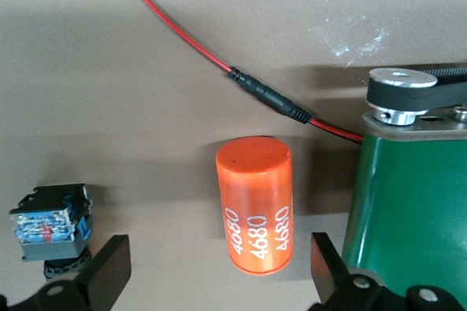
Q: Right or left — which way should the gripper go to line up with the orange cylinder at <255, 214>?
A: Right
Q: Which direction, right or left, would a robot push the button at <51, 225> to get it to the orange cylinder at <255, 214>?
A: Right
